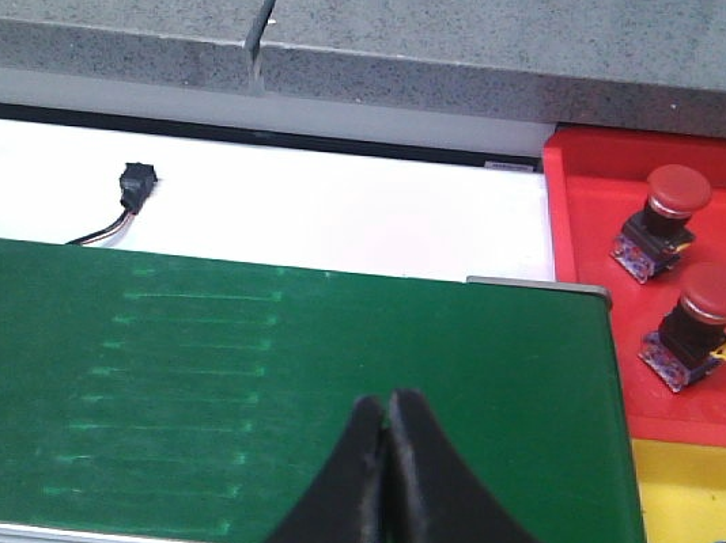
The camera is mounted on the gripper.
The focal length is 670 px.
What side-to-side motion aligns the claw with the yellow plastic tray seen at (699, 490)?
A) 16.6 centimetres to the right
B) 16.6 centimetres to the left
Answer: A
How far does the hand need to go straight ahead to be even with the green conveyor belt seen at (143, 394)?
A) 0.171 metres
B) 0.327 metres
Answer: A
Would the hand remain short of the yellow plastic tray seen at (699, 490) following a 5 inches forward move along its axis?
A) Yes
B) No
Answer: A
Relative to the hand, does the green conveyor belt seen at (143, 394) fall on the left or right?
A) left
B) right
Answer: A
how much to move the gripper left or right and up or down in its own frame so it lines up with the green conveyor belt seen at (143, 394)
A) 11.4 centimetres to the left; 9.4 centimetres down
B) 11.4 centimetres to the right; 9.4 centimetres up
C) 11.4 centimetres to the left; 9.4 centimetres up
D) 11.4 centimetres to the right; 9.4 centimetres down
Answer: A
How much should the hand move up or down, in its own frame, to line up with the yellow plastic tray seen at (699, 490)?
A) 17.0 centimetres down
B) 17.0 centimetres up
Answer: A
